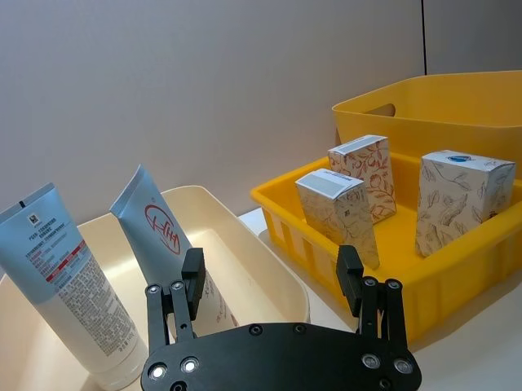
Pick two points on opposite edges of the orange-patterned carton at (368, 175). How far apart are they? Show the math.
Actual span ≈ 10.3 cm
Edges: (354, 140), (385, 217)
Span in pixels = sqrt((385 - 354)^2 + (217 - 140)^2) = 83 px
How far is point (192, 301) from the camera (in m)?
0.155
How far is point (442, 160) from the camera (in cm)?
27.2
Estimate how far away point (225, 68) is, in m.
0.441
